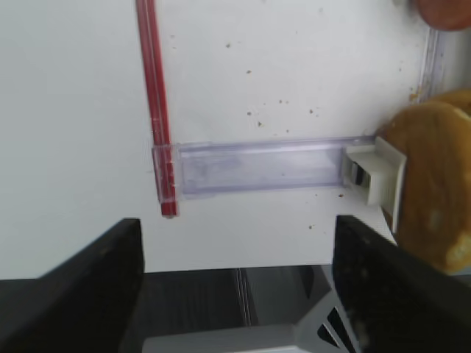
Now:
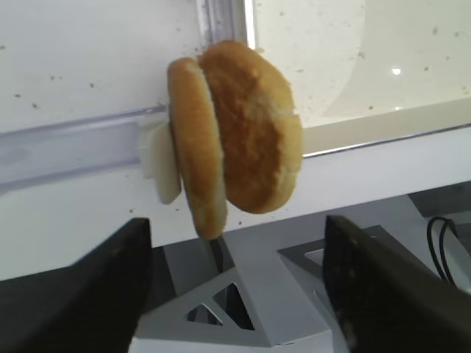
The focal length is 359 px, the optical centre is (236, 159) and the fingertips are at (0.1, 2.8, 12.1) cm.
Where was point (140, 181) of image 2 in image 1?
[327, 202]
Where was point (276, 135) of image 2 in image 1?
out of view
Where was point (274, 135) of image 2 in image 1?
out of view
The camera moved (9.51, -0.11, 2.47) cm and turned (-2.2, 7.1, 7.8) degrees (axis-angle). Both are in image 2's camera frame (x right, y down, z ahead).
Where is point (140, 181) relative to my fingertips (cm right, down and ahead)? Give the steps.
Match in image 1: (327, 202)
Lens distortion: small
Without the rotation = (327, 202) rotated by (2.2, -7.1, -7.8) degrees = (285, 178)
Disparity in x = 285 − 140 = 145 px
Pixels from centre = 285 − 236 = 49 px
Depth = (focal length × move right − pixels from centre × move ahead) / disparity = (359 × 9.51 − 49 × 2.47) / 145 = (3414.09 − 121.03) / 145 = 3293.06 / 145 = 22.7 cm
Right of the camera = (x − centre x) × depth / focal length = (140 − 236) × 22.7 / 359 = -6.1 cm
Down from the camera = (y − centre y) × depth / focal length = (181 − 159) × 22.7 / 359 = 1.4 cm
From the fingertips = (right, down, depth) − fingertips = (-6.1, 1.4, 22.7) − (0.1, 2.8, 12.1) = (-6.2, -1.4, 10.6) cm
Between the fingers? no
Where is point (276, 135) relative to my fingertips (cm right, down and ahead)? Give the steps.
Match in image 1: out of view, so can't triangulate
Estimated depth ≈ 15.0 cm
Right of the camera = (x − centre x) × depth / focal length = (276 − 236) × 15.0 / 359 = 1.7 cm
Down from the camera = (y − centre y) × depth / focal length = (135 − 159) × 15.0 / 359 = -1.0 cm
From the fingertips = (right, down, depth) − fingertips = (1.7, -1.0, 15.0) − (0.1, 2.8, 12.1) = (1.6, -3.8, 2.9) cm
Between the fingers? no
